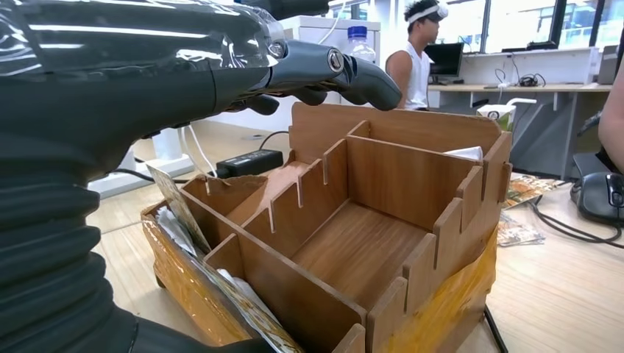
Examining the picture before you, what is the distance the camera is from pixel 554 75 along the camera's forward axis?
1758 millimetres

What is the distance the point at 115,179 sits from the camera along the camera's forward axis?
46.1 cm

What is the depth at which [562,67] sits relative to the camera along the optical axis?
5.683 ft

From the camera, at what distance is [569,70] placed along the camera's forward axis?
1712 mm
